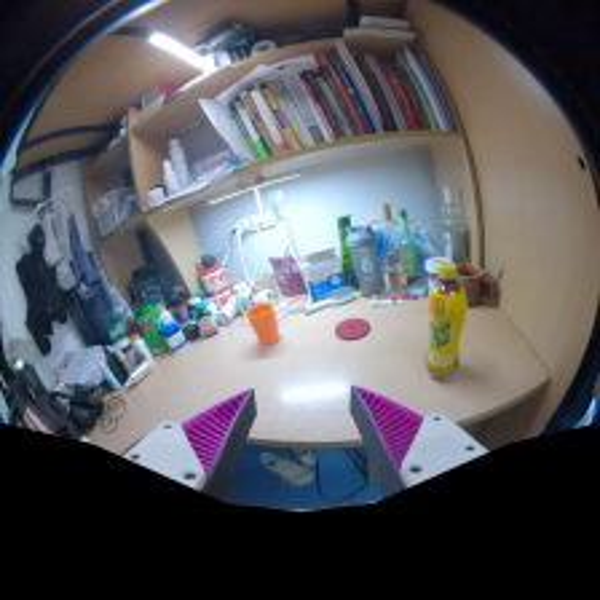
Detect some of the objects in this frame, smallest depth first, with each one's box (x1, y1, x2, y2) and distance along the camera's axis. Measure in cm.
1. yellow beverage bottle: [426, 262, 466, 380], 30.3 cm
2. book: [260, 86, 300, 150], 45.7 cm
3. book: [268, 80, 316, 147], 46.1 cm
4. book: [233, 102, 268, 158], 48.6 cm
5. book: [238, 91, 279, 155], 48.7 cm
6. brown mug: [458, 265, 498, 308], 49.9 cm
7. book: [249, 86, 289, 153], 50.3 cm
8. clear glass bottle: [442, 188, 471, 265], 56.3 cm
9. red round coaster: [335, 319, 370, 340], 59.8 cm
10. orange plastic cup: [246, 303, 279, 346], 59.9 cm
11. gray shaker bottle: [346, 225, 380, 297], 64.8 cm
12. green glass bottle: [399, 209, 418, 284], 67.4 cm
13. green glass bottle: [338, 217, 359, 289], 71.9 cm
14. white shoe: [260, 453, 313, 487], 90.0 cm

